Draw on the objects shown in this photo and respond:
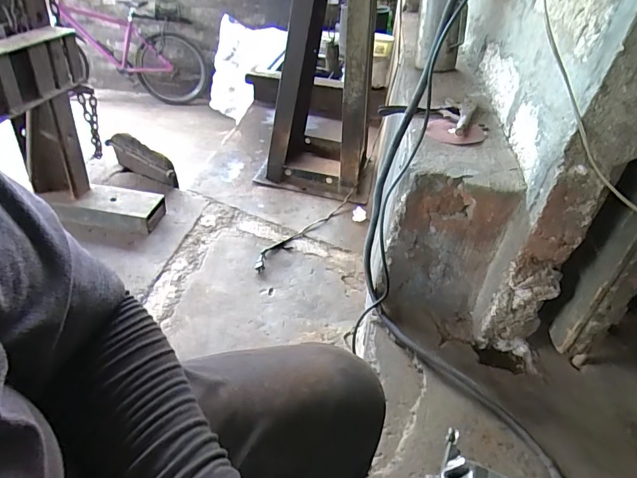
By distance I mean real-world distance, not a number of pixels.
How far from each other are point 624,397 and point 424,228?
1.429ft

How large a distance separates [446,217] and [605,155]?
0.236m

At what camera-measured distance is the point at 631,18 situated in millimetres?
438

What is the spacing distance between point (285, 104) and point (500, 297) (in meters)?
0.944

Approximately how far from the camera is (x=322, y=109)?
2141 mm

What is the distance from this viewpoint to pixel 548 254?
0.624m

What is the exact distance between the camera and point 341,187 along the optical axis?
1.544 m

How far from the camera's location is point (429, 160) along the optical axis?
0.682m

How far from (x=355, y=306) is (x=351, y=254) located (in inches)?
8.19

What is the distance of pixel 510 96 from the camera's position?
2.627ft

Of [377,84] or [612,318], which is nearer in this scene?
[612,318]

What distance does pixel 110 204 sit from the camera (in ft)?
4.198

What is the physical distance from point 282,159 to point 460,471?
3.874 ft

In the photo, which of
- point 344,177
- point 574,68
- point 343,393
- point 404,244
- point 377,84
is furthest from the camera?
point 377,84

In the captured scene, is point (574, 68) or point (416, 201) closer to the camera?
point (574, 68)

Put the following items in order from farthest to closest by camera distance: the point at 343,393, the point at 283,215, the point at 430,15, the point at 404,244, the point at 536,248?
the point at 283,215, the point at 430,15, the point at 404,244, the point at 536,248, the point at 343,393

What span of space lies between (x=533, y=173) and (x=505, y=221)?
9.2 cm

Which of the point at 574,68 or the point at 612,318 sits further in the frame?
the point at 612,318

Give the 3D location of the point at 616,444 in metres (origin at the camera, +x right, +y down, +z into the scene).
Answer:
(0.451, 0.309, 0.637)

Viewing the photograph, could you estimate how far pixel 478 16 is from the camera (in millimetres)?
1130

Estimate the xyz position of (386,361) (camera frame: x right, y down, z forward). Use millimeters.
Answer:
(118, 209, 730)

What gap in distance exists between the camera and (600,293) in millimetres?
614

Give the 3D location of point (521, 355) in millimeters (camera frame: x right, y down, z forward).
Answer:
(370, 211, 764)
